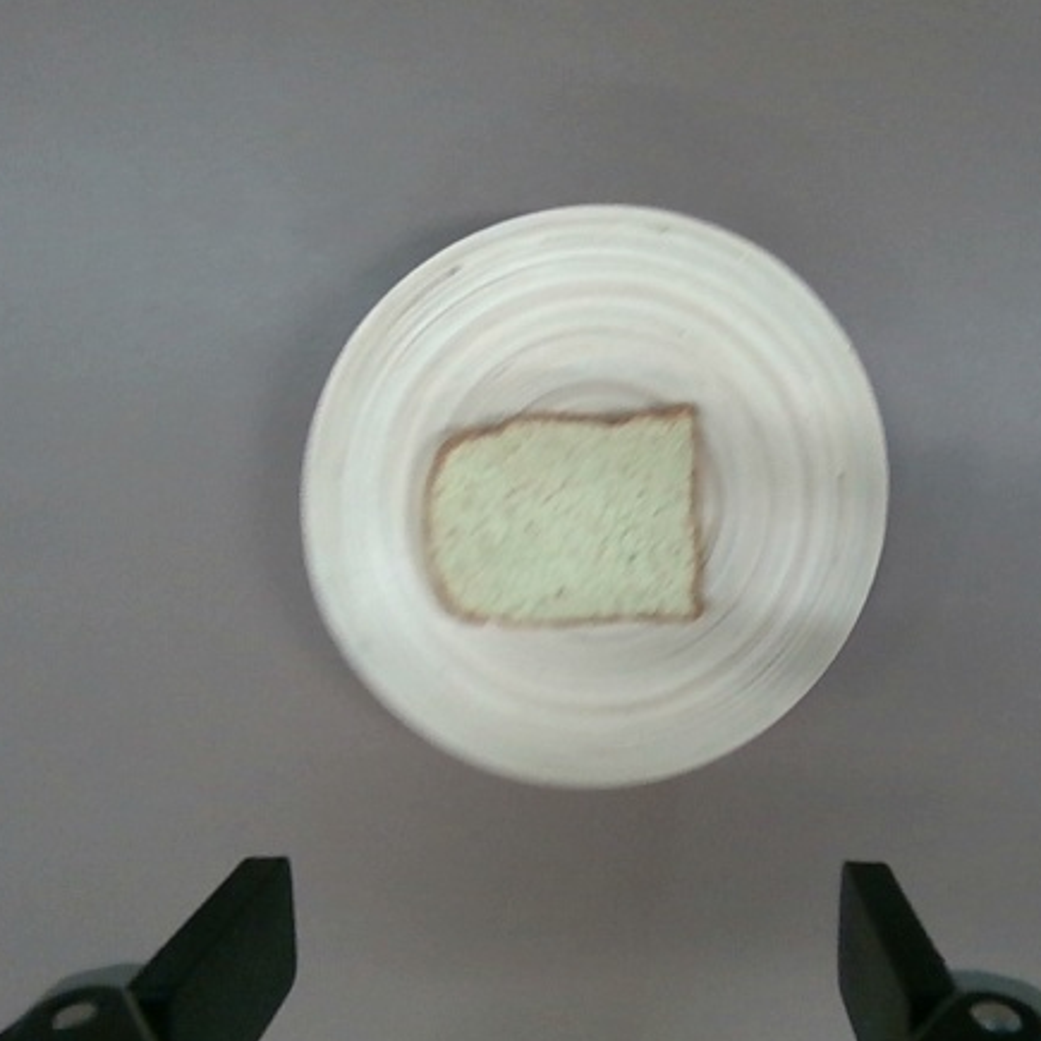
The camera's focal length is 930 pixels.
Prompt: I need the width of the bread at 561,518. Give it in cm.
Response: 14.0 cm

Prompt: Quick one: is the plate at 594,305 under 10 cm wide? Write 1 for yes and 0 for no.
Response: 0

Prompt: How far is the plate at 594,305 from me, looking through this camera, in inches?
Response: 18.5 in

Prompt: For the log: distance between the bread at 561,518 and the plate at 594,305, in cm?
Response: 10.9 cm

